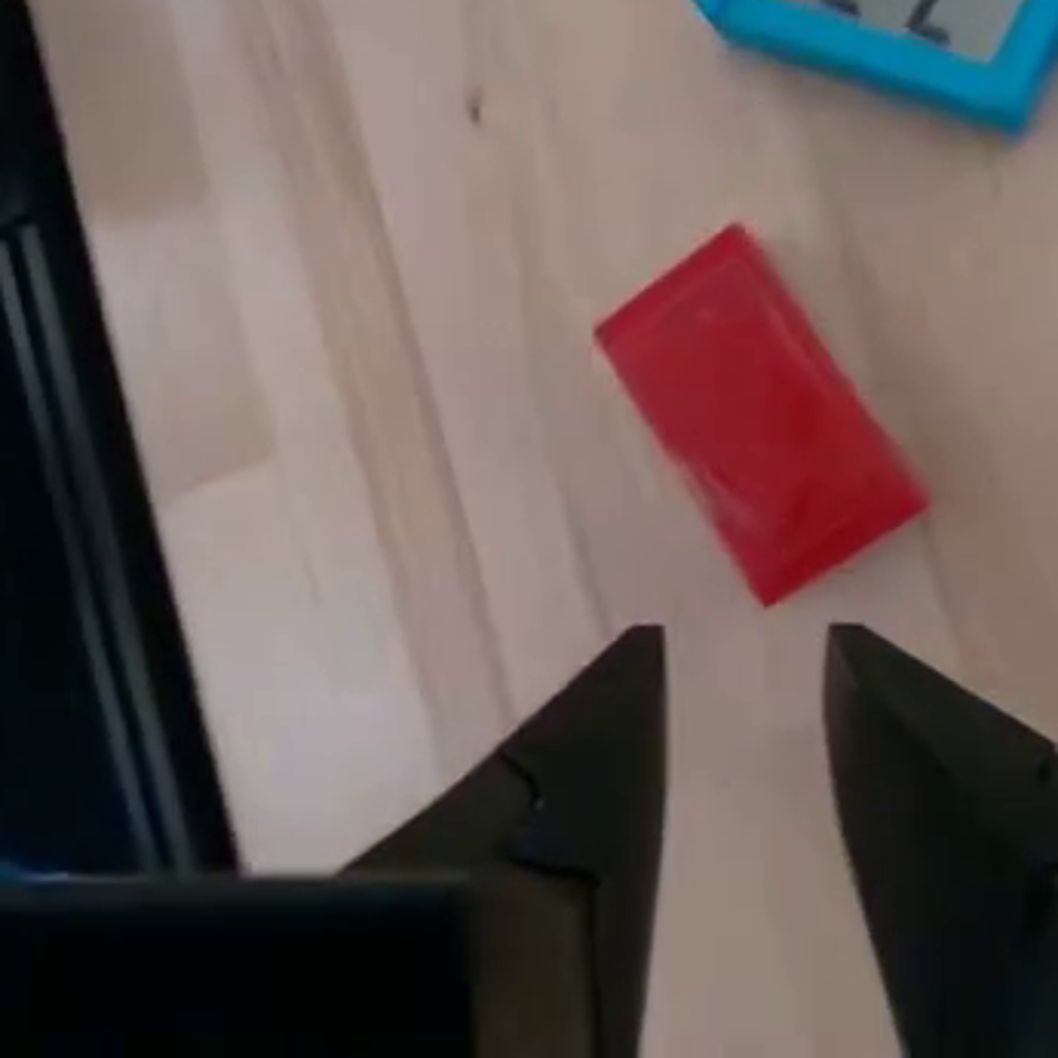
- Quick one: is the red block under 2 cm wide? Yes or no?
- No
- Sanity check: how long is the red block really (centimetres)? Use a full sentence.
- The longest side of the red block is approximately 6.1 cm.
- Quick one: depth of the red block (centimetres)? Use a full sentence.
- In camera coordinates, the red block has a depth of 17.6 cm.
